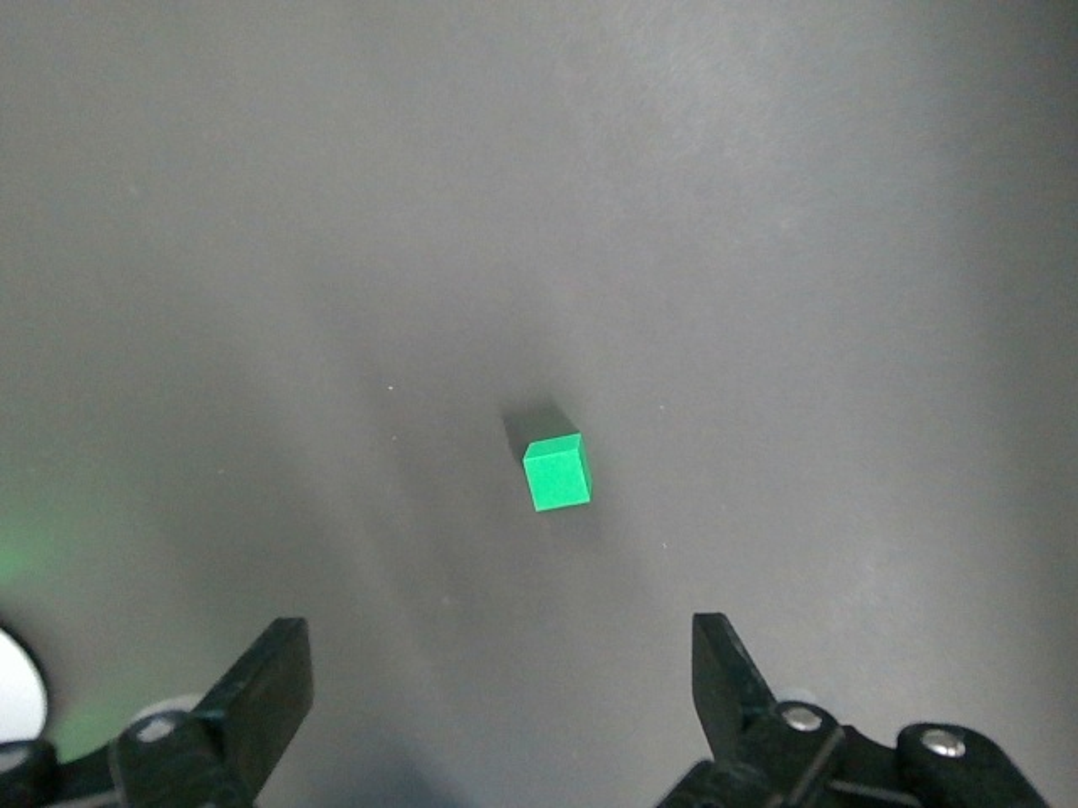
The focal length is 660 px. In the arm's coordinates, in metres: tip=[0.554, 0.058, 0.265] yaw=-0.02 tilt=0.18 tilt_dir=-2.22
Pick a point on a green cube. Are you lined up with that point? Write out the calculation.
Green cube: pixel (556, 462)
Spot straight below the gripper: (571, 410)
Error right in the image ~ -0.007 m
Error up in the image ~ -0.025 m
Image right, in the arm's axes = (cos(yaw), sin(yaw)) = (cos(-0.02), sin(-0.02)) = (1.000, -0.020)
Image up, in the arm's axes = (-sin(yaw), cos(yaw)) = (0.020, 1.000)
Move = error right * image right + error up * image up = -0.007 * (1.000, -0.020) + (-0.025) * (0.020, 1.000) = (-0.007, -0.025) m
Target = tip + move = (0.554, 0.058) + (-0.007, -0.025) = (0.547, 0.033) m
Distance to move = sqrt((-0.007)**2 + (-0.025)**2) = 0.026 m
Lined up (within 0.02 m)? 0.026 >= 0.02, so no
